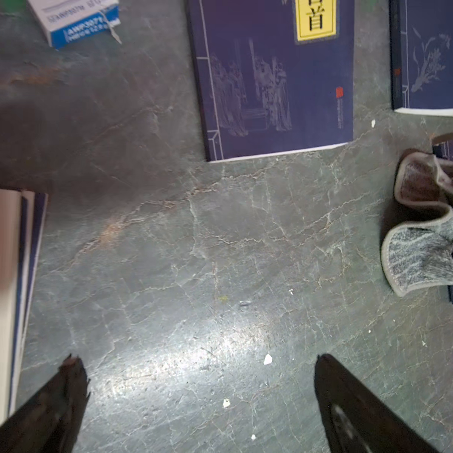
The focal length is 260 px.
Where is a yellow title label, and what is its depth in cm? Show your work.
Location: (311, 30)
Endpoints: (296, 20), (336, 20)
Size in pixels = 336 - 296 = 40 px
Physical size ≈ 3.2 cm
Depth = focal length * physical size / size in pixels = 260 * 3.2 / 40 = 20.8 cm
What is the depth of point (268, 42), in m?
0.200
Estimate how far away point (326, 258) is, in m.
0.244
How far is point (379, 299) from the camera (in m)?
0.272
